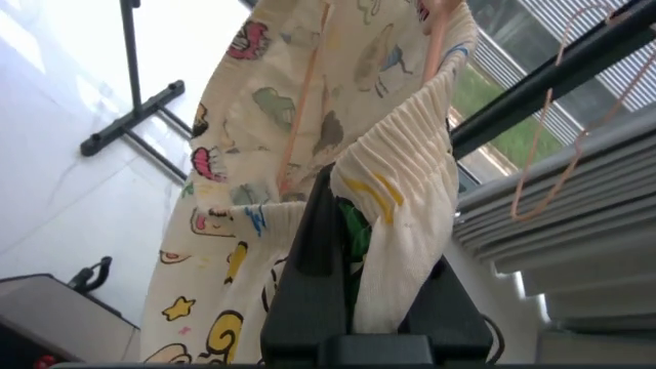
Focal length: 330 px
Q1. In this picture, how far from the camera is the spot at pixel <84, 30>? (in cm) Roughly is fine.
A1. 103 cm.

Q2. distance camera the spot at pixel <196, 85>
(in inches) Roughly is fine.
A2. 44 in from the camera.

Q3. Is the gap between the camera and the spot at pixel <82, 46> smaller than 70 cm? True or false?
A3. false

